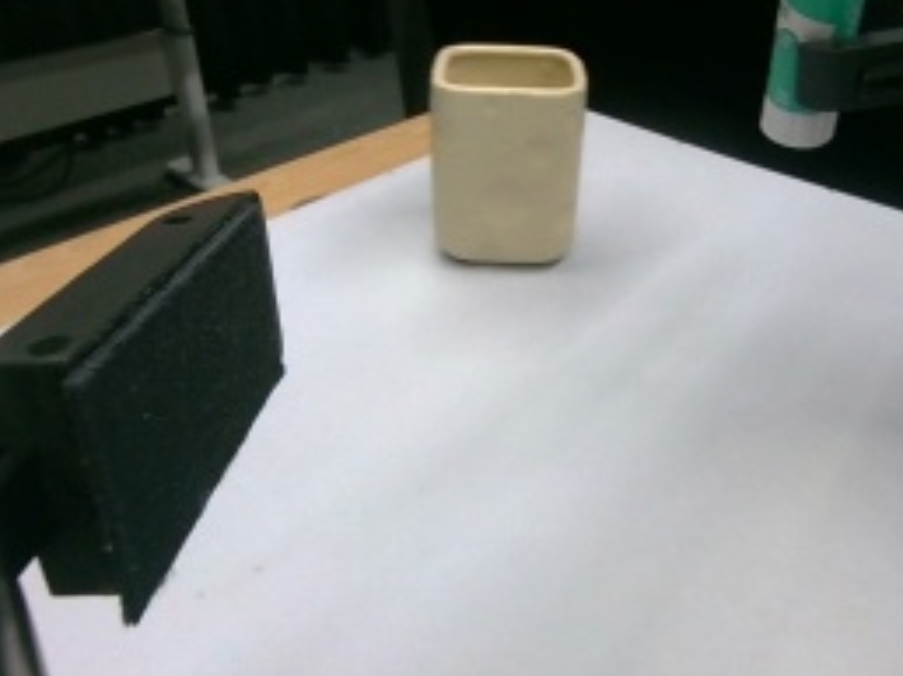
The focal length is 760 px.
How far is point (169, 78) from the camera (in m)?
1.77
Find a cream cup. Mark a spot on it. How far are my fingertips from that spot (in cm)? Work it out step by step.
Where the fingertips would meet: pixel (614, 276), depth: about 11.2 cm
Cream cup: pixel (505, 152), depth: about 39.9 cm
Ahead = object depth - fingertip depth = 39.9 - 11.2 = 28.7 cm
Right of the fingertips: about -3.1 cm
Down from the fingertips: about -6.0 cm
Total distance = sqrt(ahead^2 + right^2 + down^2) = sqrt(28.7^2 + (-3.1)^2 + (-6.0)^2) = 29.5 cm
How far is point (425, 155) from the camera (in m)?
0.61
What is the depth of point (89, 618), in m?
0.25
